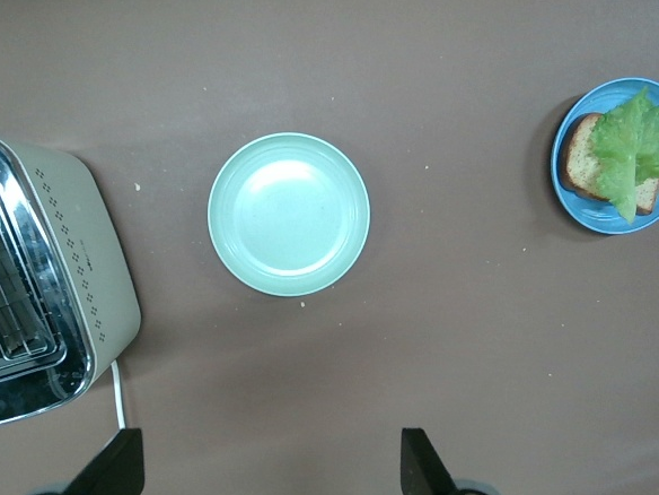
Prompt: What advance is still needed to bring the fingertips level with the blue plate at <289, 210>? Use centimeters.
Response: 40

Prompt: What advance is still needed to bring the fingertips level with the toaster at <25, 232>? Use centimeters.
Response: 20

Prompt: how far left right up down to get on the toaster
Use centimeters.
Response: left 22; up 8

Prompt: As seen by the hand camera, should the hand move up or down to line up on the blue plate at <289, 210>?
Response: up

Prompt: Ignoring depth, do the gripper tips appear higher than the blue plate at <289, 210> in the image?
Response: no

